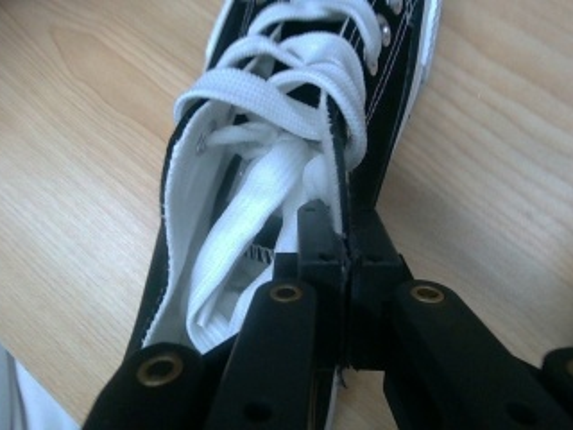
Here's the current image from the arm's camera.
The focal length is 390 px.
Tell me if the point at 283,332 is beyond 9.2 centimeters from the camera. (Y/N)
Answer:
N
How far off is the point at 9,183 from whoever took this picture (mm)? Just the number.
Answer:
189
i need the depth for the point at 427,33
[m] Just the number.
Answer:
0.142
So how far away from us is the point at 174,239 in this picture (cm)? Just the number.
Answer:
11.6
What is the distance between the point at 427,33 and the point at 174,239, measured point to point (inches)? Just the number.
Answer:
4.6
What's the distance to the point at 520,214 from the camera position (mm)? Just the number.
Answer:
158
